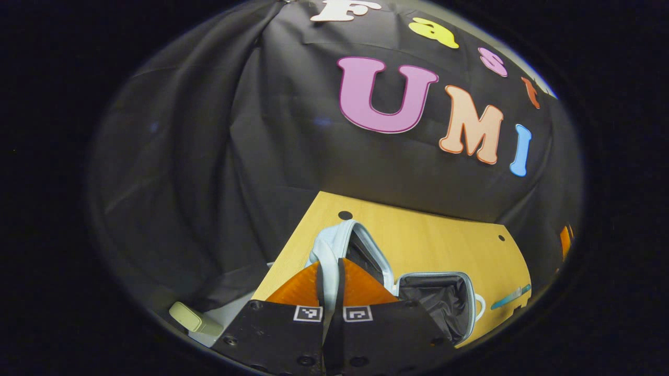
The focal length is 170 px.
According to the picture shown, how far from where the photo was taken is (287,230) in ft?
2.768

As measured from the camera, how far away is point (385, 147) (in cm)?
53.6

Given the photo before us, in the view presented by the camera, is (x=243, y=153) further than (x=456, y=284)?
Yes

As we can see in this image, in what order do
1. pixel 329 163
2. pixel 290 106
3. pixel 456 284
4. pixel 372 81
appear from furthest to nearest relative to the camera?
pixel 329 163 → pixel 290 106 → pixel 372 81 → pixel 456 284

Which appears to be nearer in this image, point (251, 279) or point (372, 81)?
point (372, 81)

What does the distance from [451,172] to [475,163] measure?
13.0 cm

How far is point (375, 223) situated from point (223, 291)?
84.5 centimetres

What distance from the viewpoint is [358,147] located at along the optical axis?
0.558m

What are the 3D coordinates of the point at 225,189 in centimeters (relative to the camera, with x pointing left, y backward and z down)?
(44.3, -57.6, -0.9)

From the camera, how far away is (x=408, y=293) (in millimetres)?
312

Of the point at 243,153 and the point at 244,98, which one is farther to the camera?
the point at 243,153

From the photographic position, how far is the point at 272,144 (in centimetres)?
60.3

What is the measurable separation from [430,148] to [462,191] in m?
0.277

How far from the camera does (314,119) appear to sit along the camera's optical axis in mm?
526

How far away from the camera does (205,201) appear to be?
491 mm

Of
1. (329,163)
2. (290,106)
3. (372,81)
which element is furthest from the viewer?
(329,163)

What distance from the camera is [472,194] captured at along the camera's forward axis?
55.5cm

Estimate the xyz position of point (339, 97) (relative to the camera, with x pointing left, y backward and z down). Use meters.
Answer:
(-0.019, -0.466, -0.345)

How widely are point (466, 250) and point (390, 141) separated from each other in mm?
552

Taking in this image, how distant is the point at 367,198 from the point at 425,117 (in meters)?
0.423

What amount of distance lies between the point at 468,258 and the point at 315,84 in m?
0.876

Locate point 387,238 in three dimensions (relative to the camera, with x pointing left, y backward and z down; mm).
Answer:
(-174, -511, 176)

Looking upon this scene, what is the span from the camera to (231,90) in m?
0.417
